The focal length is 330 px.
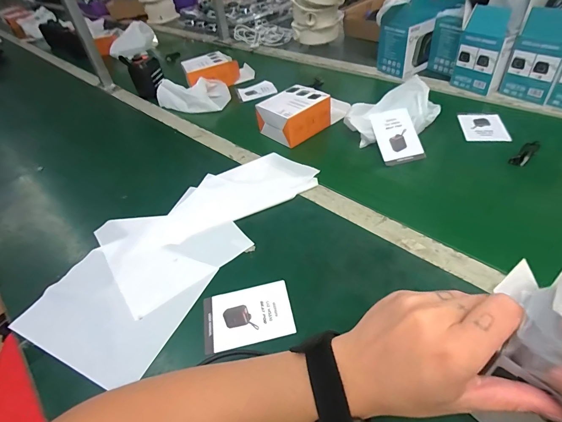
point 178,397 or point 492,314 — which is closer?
point 492,314

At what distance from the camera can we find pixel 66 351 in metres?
0.375

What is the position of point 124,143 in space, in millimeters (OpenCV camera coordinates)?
(-481, -206, 1005)

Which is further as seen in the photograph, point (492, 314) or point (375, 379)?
point (375, 379)

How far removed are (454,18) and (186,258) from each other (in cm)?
73.5

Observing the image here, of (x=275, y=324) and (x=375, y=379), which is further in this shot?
(x=275, y=324)

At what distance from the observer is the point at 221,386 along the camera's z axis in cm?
24.3

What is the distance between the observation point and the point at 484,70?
2.140ft

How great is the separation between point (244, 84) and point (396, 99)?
43.9 cm

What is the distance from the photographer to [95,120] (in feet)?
3.116

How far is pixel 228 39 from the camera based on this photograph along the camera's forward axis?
1182 mm

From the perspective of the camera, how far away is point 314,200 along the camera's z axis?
501 millimetres

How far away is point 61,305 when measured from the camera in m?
0.417

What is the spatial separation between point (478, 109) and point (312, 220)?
1.678ft

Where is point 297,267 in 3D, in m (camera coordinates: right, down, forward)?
(0.021, 0.072, 0.418)

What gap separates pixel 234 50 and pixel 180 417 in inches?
45.45

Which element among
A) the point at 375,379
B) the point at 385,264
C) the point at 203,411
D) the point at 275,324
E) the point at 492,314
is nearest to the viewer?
the point at 492,314

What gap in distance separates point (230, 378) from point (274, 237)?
0.232 metres

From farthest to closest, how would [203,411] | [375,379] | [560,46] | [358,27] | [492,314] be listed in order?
[358,27] → [560,46] → [203,411] → [375,379] → [492,314]

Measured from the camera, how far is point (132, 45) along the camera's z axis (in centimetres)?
118.3

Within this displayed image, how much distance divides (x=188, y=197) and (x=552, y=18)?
0.685 metres

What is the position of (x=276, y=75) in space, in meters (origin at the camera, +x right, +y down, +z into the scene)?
(-0.018, -0.497, 1.196)

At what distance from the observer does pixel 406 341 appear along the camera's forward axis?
0.198m
